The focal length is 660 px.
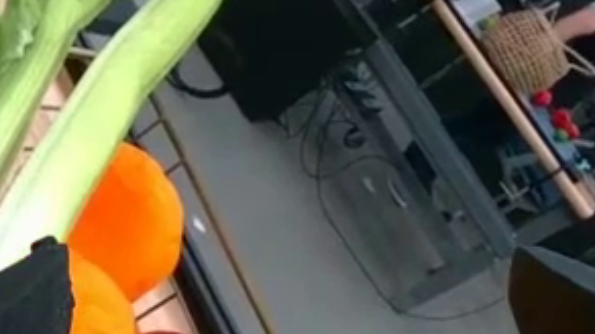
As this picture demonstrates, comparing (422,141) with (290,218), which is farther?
(422,141)

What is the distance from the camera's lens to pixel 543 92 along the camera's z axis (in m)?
2.53

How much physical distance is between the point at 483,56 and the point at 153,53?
244.1cm

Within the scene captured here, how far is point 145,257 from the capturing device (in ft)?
0.83

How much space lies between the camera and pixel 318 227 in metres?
2.60

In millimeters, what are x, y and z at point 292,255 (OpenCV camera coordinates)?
(-23, 310, 2332)

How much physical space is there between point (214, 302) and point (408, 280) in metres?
2.52

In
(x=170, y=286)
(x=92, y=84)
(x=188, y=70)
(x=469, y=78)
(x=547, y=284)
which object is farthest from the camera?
(x=469, y=78)

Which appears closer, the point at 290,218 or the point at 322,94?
the point at 290,218

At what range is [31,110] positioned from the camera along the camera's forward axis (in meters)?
0.20

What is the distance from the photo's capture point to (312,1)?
2.44 meters

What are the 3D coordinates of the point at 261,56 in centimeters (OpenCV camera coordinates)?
(-14.2, -42.8, 253.5)

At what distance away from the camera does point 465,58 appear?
8.157 ft

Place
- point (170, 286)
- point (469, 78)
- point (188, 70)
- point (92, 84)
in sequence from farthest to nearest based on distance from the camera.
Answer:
point (469, 78) > point (188, 70) > point (170, 286) > point (92, 84)

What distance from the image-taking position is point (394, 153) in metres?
2.94

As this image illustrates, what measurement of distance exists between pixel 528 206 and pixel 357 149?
2.469ft

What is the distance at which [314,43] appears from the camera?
8.146ft

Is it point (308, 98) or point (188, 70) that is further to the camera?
point (308, 98)

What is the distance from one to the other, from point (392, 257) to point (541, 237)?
2.056 ft

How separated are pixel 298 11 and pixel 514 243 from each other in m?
1.24

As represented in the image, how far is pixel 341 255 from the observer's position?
2.62 meters

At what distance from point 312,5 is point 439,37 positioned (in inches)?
23.98

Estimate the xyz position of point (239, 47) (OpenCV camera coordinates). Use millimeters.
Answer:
(-230, -463, 2545)
